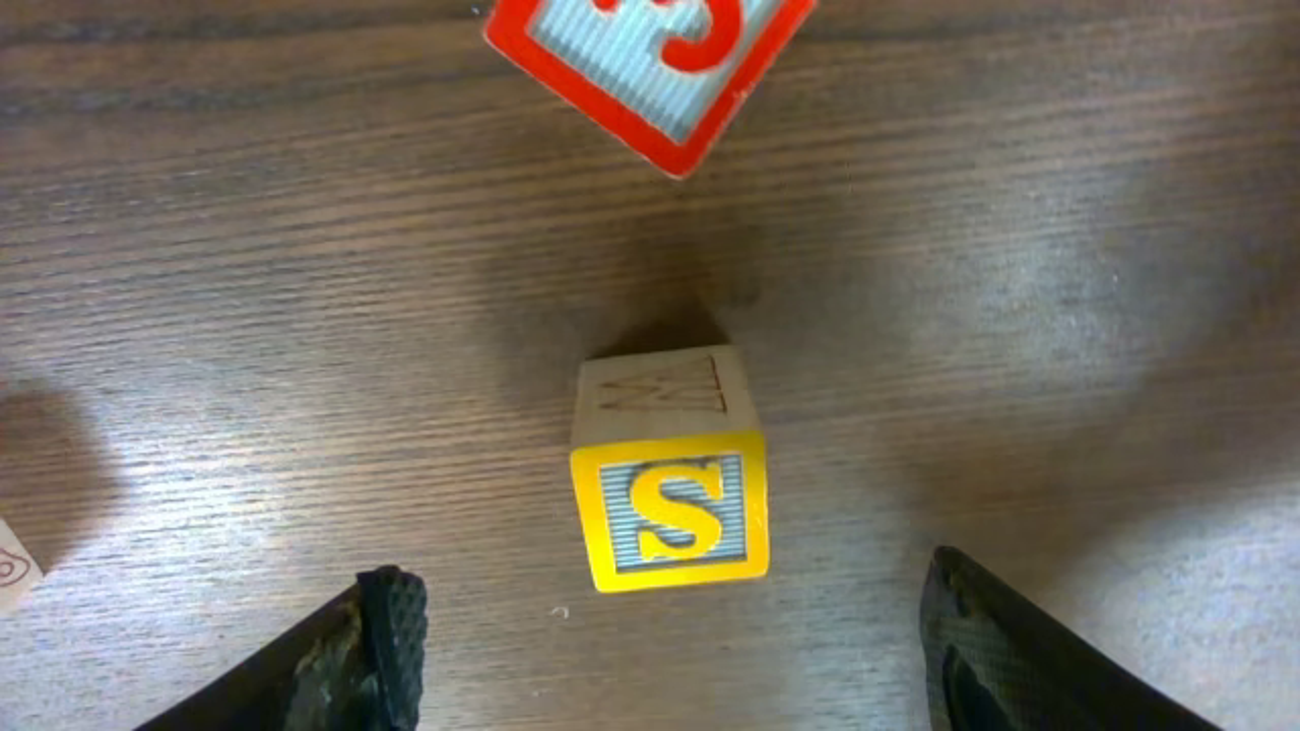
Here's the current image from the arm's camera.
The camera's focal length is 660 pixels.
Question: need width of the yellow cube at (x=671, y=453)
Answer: 0.030 meters

